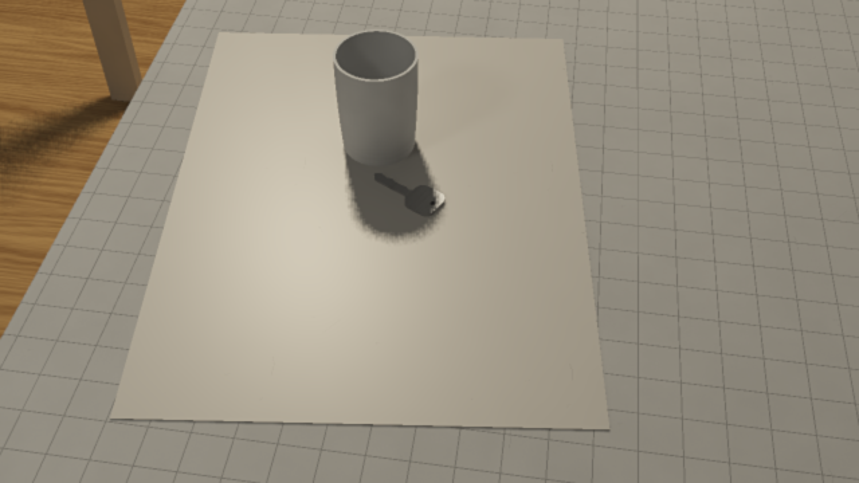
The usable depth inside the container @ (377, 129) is 7.4 cm.
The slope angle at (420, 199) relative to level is 0 deg.
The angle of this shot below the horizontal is 48 deg.
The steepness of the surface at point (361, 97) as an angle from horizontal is 89 deg.
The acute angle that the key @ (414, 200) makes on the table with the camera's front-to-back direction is 55 deg.
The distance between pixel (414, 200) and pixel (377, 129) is 5.5 cm.
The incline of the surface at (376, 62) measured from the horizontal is 89 deg.
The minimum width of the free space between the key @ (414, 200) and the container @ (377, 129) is 0.9 cm.
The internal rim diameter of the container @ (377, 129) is 5.4 cm.
